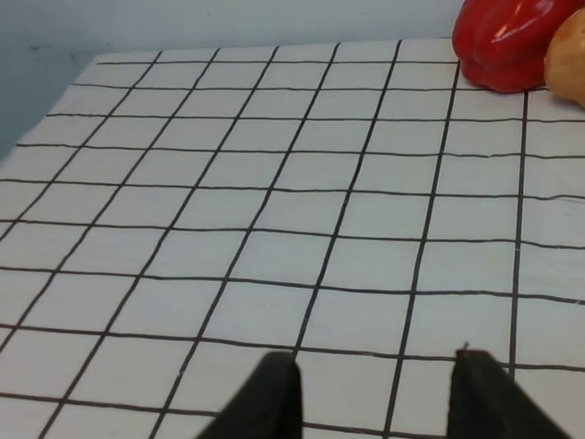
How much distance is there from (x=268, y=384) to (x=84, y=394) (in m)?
0.240

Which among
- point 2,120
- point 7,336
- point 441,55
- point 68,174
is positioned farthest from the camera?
point 2,120

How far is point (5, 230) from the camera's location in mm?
422

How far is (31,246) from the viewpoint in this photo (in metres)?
0.406

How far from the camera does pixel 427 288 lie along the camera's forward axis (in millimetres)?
333

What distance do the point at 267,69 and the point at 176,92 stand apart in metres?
0.064

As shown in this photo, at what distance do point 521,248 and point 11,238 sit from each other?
0.266 metres

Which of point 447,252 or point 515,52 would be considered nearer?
point 447,252

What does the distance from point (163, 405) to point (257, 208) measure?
128 millimetres

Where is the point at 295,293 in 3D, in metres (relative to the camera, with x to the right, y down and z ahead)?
(0.002, 0.034, 0.345)

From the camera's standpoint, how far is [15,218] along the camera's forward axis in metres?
0.429

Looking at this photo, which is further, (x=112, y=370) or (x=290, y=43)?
(x=290, y=43)

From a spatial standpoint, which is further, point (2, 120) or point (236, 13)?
point (2, 120)

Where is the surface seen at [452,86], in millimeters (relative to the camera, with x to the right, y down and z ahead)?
(102, -85, 467)

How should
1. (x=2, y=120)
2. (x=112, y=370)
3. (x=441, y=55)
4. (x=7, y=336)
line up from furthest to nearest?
(x=2, y=120) → (x=441, y=55) → (x=7, y=336) → (x=112, y=370)

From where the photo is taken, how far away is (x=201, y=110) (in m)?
0.492

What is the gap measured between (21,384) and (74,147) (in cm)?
19.0

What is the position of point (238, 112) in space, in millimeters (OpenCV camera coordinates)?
(-35, -69, 483)

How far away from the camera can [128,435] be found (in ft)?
0.985

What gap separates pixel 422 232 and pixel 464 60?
0.477 feet

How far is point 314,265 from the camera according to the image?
0.358m

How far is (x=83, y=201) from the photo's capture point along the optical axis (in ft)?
1.417

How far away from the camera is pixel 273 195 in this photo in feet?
1.336
